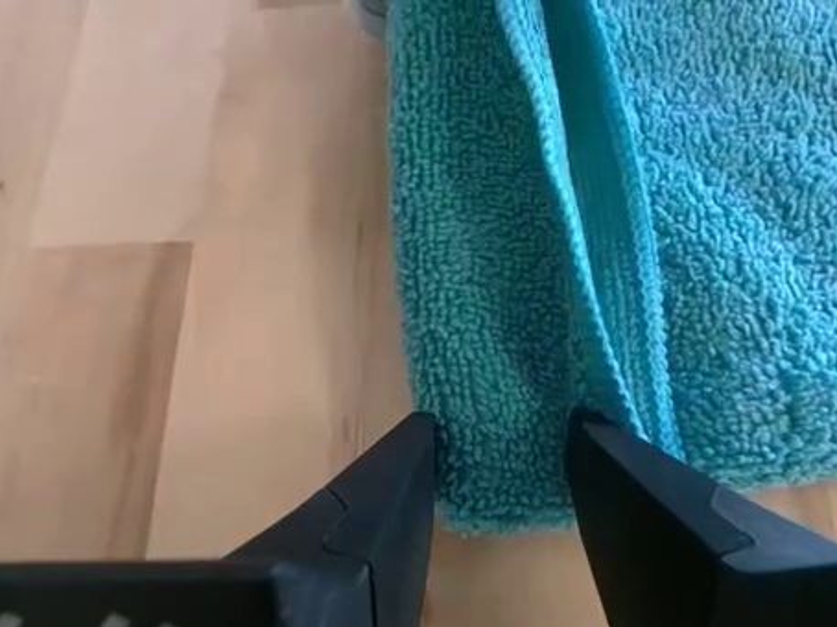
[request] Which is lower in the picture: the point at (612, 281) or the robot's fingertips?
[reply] The robot's fingertips.
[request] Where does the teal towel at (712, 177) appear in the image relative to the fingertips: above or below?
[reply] Above.
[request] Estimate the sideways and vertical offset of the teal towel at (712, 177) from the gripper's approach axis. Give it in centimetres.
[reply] 4.9 centimetres right / 4.2 centimetres up.
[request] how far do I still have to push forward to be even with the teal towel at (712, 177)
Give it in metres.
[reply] 0.039 metres.
